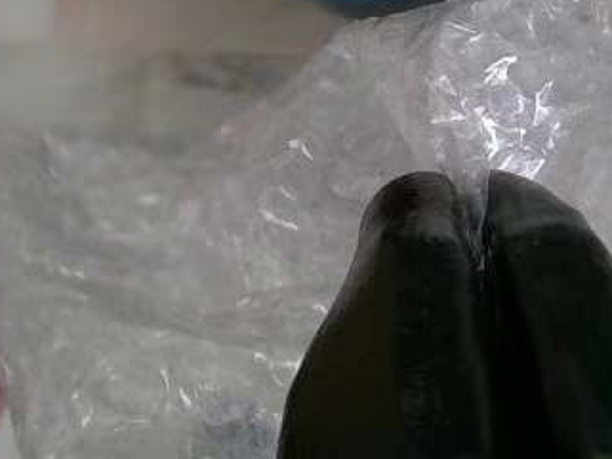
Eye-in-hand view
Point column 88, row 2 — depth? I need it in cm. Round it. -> 82 cm
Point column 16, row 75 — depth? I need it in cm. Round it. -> 84 cm
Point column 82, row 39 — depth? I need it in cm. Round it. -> 82 cm
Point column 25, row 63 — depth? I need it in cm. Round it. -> 84 cm
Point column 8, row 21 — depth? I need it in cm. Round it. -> 85 cm
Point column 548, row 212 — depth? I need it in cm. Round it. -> 8 cm
